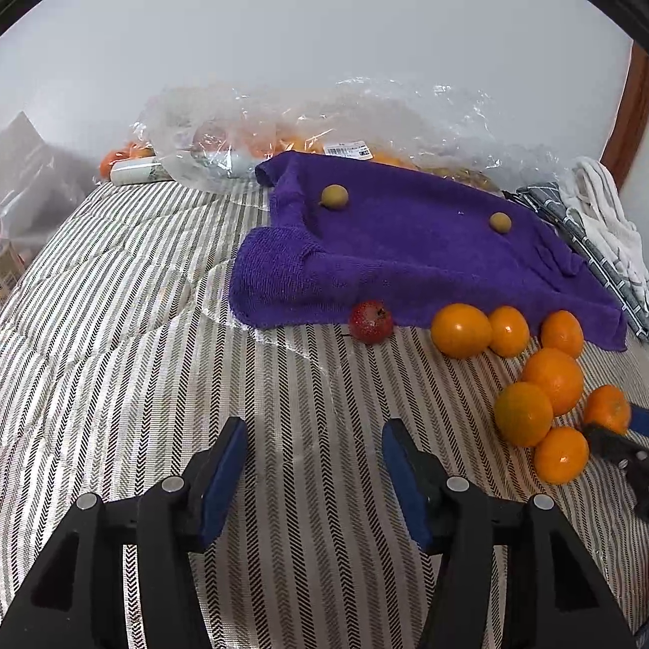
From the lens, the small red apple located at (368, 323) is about 15.6 cm away.
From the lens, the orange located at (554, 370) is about 13.4 cm away.
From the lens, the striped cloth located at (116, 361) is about 13.8 cm away.
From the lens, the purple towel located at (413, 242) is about 24.4 cm away.
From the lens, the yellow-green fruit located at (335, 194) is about 24.7 cm away.
